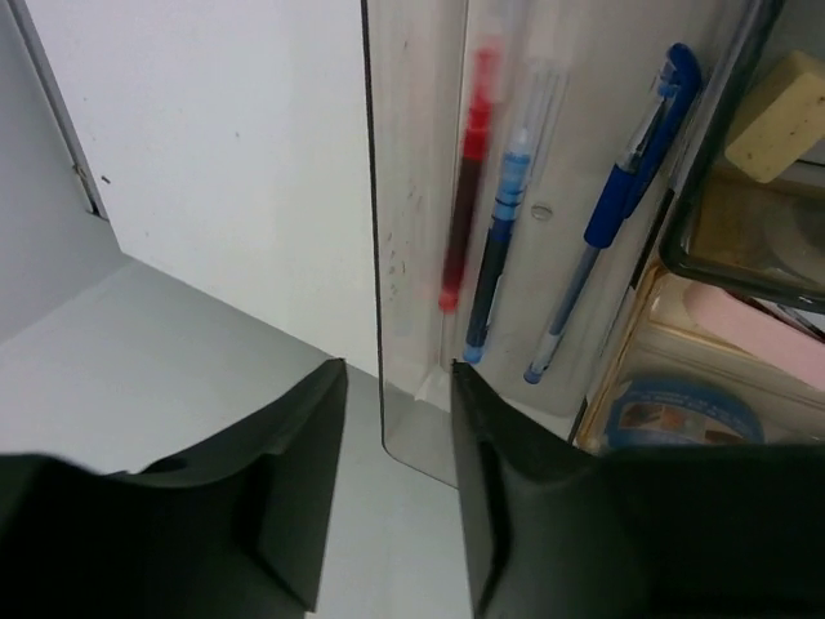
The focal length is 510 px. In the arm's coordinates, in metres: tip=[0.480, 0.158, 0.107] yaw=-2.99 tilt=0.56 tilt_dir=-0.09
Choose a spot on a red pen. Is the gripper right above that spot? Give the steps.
Red pen: at (467, 181)
Going straight down, the gripper lands at: (502, 241)
Gap right in the image ≈ -0.018 m
Gap up in the image ≈ 0.020 m
Image right, in the arm's axes = (cos(yaw), sin(yaw)) = (cos(-2.99), sin(-2.99)) = (-0.989, -0.151)
Image up, in the arm's axes = (-sin(yaw), cos(yaw)) = (0.151, -0.989)
Move = gap right × image right + gap up × image up = -0.018 × (-0.989, -0.151) + 0.020 × (0.151, -0.989) = (0.021, -0.017) m
Goal = tip + move = (0.480, 0.158) + (0.021, -0.017) = (0.501, 0.141) m
Distance to move = √(0.021² + (-0.017)²) = 0.027 m
Lined up (within 0.02 m)? 0.027 ≥ 0.02, so no
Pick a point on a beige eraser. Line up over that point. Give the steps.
Beige eraser: at (780, 116)
Going straight down, the gripper lands at: (502, 241)
Gap right in the image ≈ 0.068 m
Gap up in the image ≈ 0.073 m
Image right, in the arm's axes = (cos(yaw), sin(yaw)) = (cos(-2.99), sin(-2.99)) = (-0.989, -0.151)
Image up, in the arm's axes = (-sin(yaw), cos(yaw)) = (0.151, -0.989)
Move = gap right × image right + gap up × image up = 0.068 × (-0.989, -0.151) + 0.073 × (0.151, -0.989) = (-0.056, -0.082) m
Goal = tip + move = (0.480, 0.158) + (-0.056, -0.082) = (0.424, 0.076) m
Distance to move = √((-0.056)² + (-0.082)²) = 0.099 m
Lined up before moving (within 0.02 m)? 0.099 ≥ 0.02, so no
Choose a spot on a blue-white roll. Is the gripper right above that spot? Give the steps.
Blue-white roll: at (683, 410)
Going straight down, the gripper lands at: (502, 241)
Gap right in the image ≈ 0.083 m
Gap up in the image ≈ -0.039 m
Image right, in the arm's axes = (cos(yaw), sin(yaw)) = (cos(-2.99), sin(-2.99)) = (-0.989, -0.151)
Image up, in the arm's axes = (-sin(yaw), cos(yaw)) = (0.151, -0.989)
Move = gap right × image right + gap up × image up = 0.083 × (-0.989, -0.151) + (-0.039) × (0.151, -0.989) = (-0.088, 0.026) m
Goal = tip + move = (0.480, 0.158) + (-0.088, 0.026) = (0.392, 0.184) m
Distance to move = √((-0.088)² + 0.026²) = 0.092 m
Lined up (within 0.02 m)? 0.092 ≥ 0.02, so no
